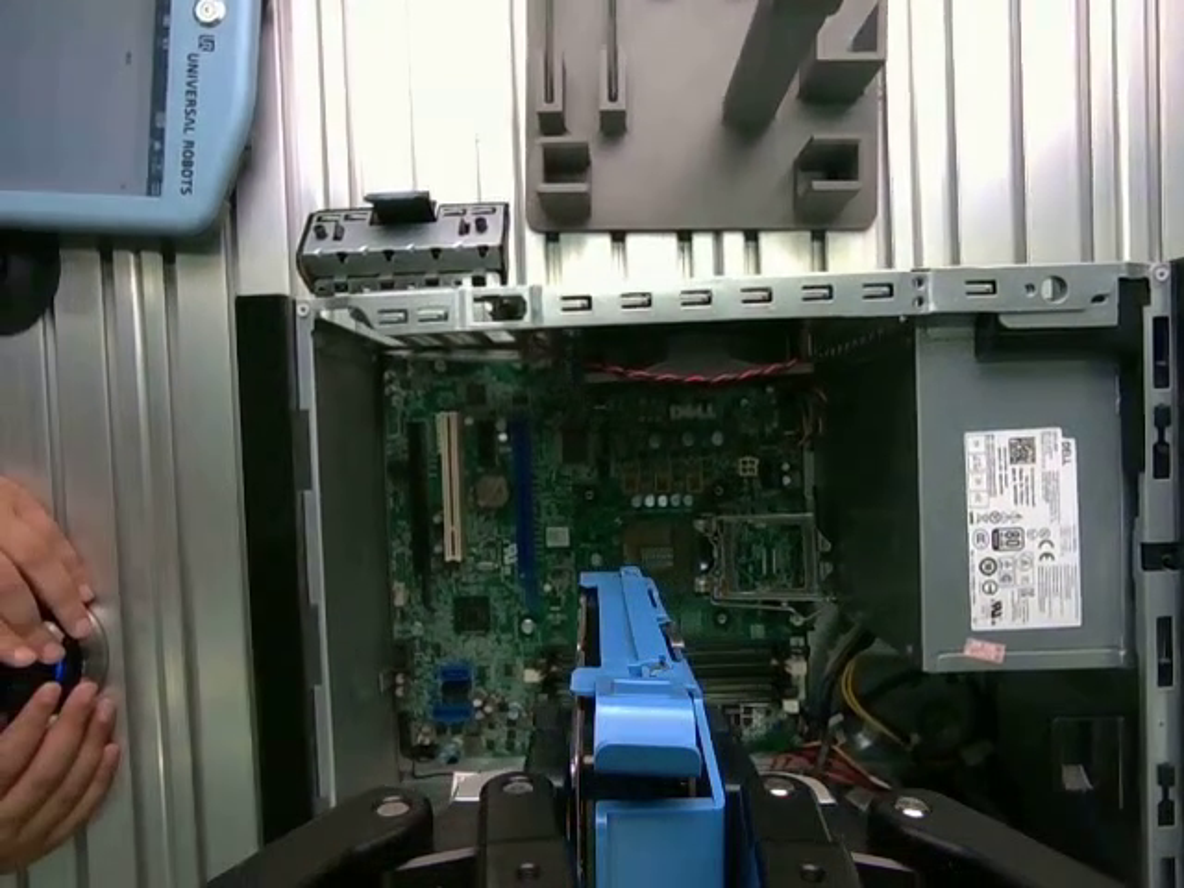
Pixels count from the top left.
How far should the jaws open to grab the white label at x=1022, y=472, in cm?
4.2 cm
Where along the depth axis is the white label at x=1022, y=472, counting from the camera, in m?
0.280 m
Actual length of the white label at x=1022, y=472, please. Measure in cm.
7.6 cm
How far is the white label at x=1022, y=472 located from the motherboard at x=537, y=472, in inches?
9.7 in
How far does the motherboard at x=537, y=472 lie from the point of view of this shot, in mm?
429 mm
